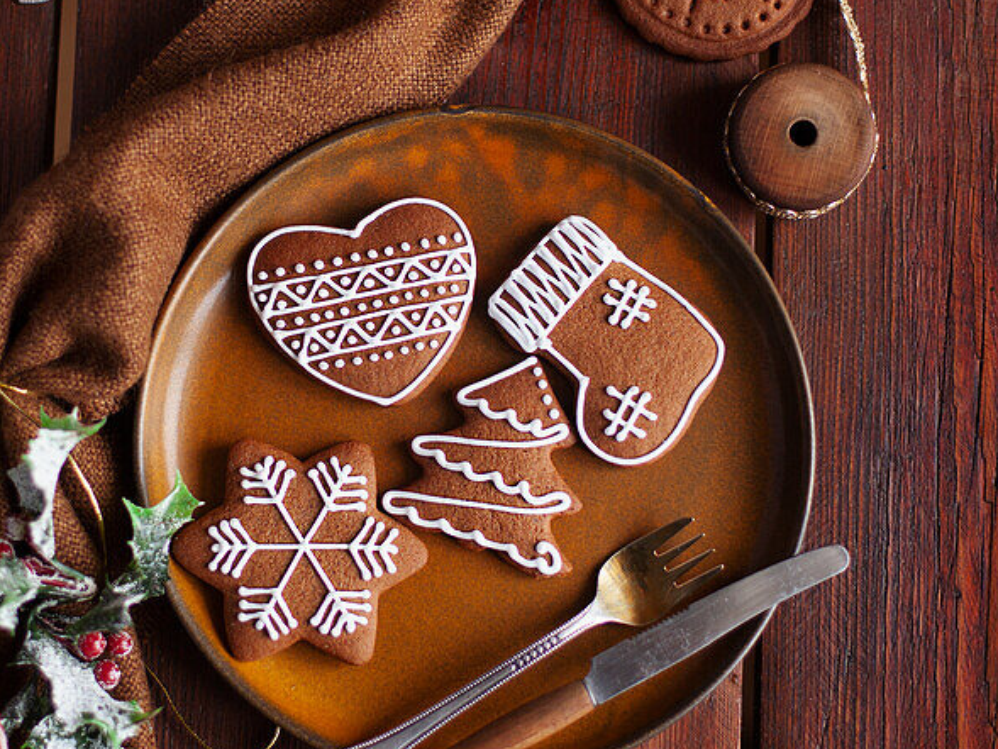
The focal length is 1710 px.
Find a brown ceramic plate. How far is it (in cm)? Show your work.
Position in the image: (456, 578)
Edges: (155, 355), (809, 488)
Apparent span = √((809 - 155)² + (488 - 355)²) = 667 px
Physical span ≈ 24.8 cm
Distance = focal length · physical span / apparent span = 1710 · 24.8 / 667 = 63.6 cm
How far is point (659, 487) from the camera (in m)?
0.631
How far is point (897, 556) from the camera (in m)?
0.653
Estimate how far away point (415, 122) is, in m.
0.637
